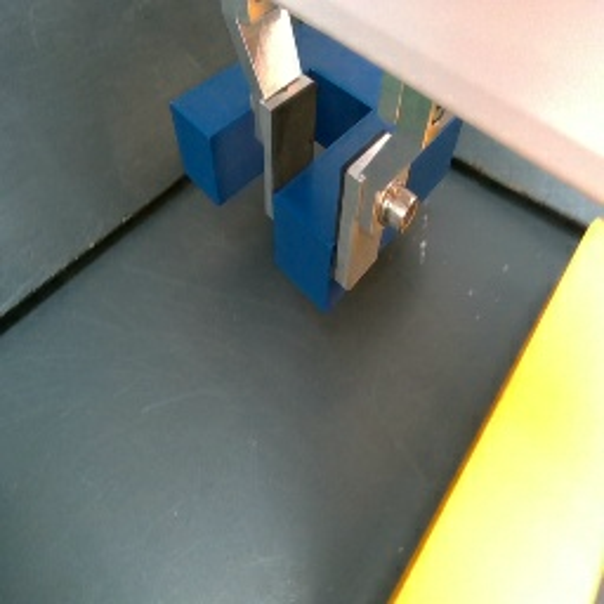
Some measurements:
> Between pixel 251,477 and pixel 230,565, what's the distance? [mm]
25 millimeters.
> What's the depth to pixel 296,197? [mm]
141 millimeters.
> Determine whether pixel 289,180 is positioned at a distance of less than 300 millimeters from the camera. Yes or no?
Yes.
